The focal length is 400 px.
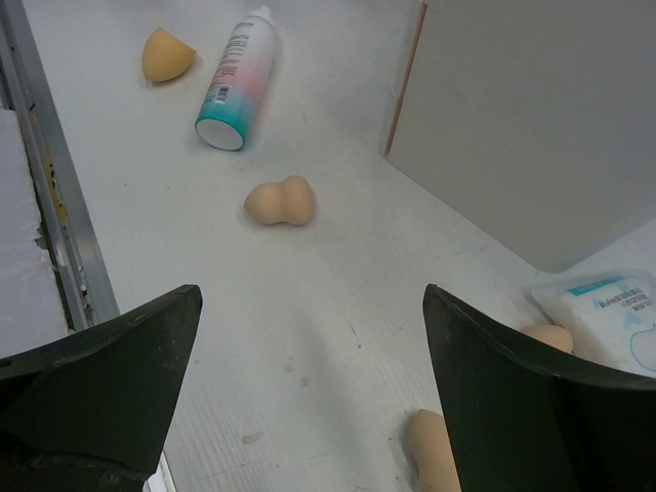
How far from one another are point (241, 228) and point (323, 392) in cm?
14.8

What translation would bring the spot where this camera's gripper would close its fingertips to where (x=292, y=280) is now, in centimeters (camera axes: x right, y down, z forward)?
(-2.2, 0.6, 17.2)

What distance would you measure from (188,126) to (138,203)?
8.8cm

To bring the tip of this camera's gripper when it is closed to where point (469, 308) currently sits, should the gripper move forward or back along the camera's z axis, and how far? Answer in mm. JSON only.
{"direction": "back", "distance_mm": 29}

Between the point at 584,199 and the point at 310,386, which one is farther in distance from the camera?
the point at 310,386

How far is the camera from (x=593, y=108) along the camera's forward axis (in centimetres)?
20.2

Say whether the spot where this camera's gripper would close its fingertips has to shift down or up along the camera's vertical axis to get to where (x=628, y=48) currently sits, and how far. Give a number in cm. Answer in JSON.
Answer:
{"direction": "up", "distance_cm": 10.5}

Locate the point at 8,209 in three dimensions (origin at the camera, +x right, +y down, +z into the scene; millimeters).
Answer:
(-273, -36, 339)

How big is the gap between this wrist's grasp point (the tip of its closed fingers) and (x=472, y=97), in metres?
0.172

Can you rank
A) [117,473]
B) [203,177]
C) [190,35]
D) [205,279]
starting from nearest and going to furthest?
1. [117,473]
2. [205,279]
3. [203,177]
4. [190,35]

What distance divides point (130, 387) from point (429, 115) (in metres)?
0.249

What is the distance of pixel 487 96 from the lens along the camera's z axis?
23.5 centimetres

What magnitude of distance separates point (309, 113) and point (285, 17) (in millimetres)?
133

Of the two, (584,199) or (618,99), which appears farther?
(584,199)

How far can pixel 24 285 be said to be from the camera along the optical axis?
0.313 m

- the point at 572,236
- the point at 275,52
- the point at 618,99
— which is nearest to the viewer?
the point at 618,99

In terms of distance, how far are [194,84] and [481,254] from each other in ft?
1.035

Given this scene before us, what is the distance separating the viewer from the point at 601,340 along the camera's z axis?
0.880 ft

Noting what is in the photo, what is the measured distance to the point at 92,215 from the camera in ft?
1.114

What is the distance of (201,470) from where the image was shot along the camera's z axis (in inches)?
10.61

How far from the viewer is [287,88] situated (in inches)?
15.54

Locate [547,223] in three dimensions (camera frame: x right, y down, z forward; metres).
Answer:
(0.156, -0.020, 0.284)

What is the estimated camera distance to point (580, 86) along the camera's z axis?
0.648ft

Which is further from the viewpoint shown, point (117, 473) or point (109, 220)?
point (109, 220)

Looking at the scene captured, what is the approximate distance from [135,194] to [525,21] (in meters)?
0.312

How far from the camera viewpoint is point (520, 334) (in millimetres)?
98

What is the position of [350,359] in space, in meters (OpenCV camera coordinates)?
(0.016, 0.080, 0.298)
